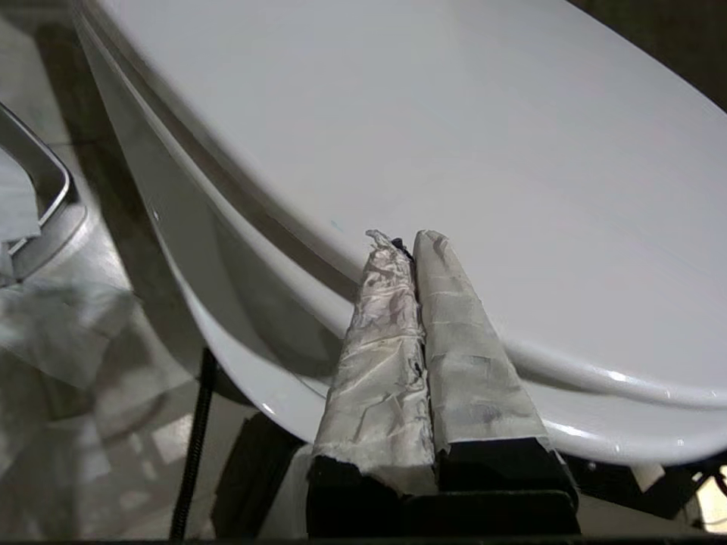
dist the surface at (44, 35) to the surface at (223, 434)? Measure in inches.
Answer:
28.0in
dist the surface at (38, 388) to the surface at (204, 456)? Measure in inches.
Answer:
11.2in
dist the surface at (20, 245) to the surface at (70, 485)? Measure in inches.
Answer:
18.8in
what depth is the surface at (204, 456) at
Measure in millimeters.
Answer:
857mm
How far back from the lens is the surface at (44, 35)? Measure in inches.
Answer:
30.3in
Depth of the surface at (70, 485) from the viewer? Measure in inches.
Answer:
30.1in
